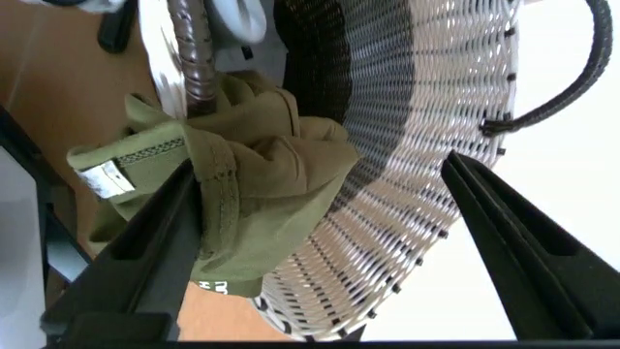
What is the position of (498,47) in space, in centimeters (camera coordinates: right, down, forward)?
(20.6, -13.9, 33.7)

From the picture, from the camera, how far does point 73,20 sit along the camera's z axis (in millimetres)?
472

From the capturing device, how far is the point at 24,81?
18.41 inches

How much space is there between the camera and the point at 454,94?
38.9cm

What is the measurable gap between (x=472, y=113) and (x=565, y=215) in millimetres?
366

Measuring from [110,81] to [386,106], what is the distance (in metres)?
0.446

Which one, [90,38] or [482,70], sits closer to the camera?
[482,70]

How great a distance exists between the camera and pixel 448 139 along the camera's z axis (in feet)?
1.255

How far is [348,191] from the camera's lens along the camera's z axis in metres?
0.456

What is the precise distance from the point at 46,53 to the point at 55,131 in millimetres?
116

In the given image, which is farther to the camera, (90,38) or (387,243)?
(90,38)

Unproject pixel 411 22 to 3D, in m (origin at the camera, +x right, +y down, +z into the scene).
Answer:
(0.144, -0.212, 0.434)

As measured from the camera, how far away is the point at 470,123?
36.1 centimetres

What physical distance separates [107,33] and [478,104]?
0.536 meters

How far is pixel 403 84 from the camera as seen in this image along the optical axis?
0.460 metres

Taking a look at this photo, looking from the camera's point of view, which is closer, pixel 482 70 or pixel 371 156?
pixel 482 70

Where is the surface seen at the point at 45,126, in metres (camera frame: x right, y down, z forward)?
(-0.410, -0.078, 0.490)

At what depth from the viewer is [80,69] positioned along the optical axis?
19.40 inches

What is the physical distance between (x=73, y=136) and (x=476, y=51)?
59.9 centimetres

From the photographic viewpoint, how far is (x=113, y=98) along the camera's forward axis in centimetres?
52.0
